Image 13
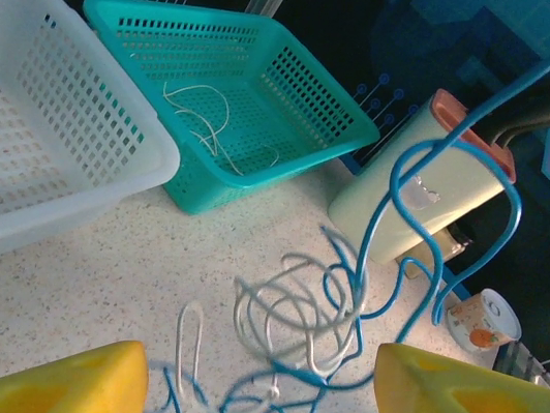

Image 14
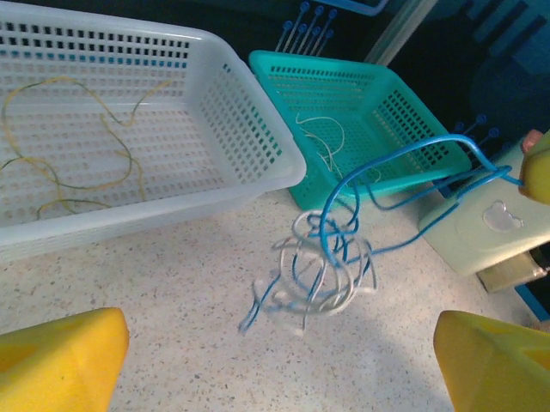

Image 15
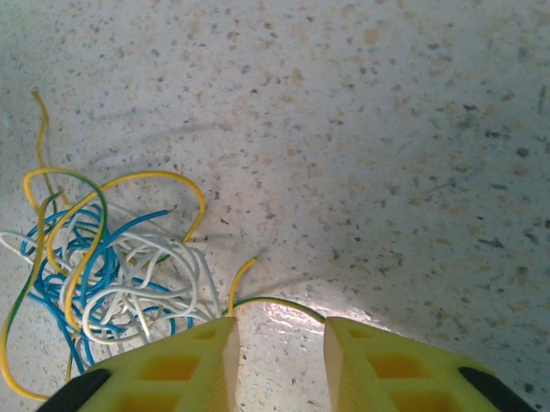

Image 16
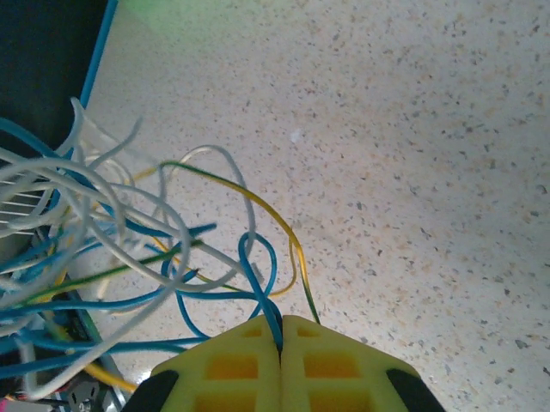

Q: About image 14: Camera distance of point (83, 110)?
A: I'd estimate 16.2 in.
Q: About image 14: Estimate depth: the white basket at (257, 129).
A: It's 16.4 in away.
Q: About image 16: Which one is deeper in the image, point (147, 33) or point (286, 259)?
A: The farther one is point (147, 33).
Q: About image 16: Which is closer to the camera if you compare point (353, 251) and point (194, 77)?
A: Point (353, 251) sits closer.
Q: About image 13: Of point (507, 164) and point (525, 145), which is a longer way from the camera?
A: I think point (525, 145).
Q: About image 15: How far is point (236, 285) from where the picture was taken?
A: Roughly 5.0 in.
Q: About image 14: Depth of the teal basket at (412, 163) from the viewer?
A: Close to 25.3 in.
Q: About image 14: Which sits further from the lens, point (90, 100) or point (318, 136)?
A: Point (318, 136), I'd say.
